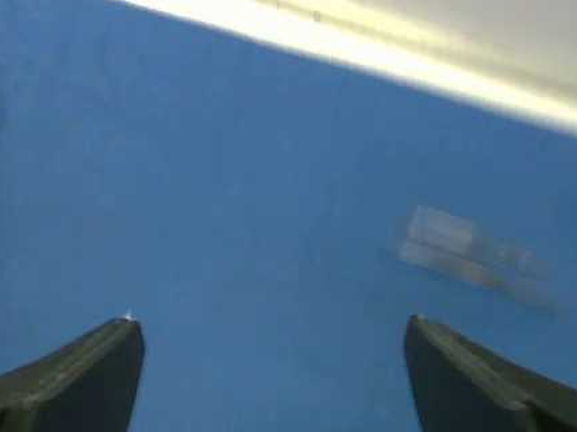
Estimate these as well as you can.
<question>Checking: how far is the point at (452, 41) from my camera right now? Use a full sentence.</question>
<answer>In this image, the depth of the point at (452, 41) is roughly 43.2 centimetres.</answer>
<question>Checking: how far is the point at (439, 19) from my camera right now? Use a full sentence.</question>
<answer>In this image, the depth of the point at (439, 19) is roughly 44.1 centimetres.</answer>
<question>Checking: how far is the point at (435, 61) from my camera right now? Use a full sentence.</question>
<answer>In this image, the depth of the point at (435, 61) is roughly 42.2 centimetres.</answer>
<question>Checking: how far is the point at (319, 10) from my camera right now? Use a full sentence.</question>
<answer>In this image, the depth of the point at (319, 10) is roughly 45.3 centimetres.</answer>
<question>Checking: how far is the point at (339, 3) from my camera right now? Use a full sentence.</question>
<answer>In this image, the depth of the point at (339, 3) is roughly 45.8 centimetres.</answer>
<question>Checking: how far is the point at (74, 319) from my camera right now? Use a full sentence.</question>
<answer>In this image, the depth of the point at (74, 319) is roughly 34.4 centimetres.</answer>
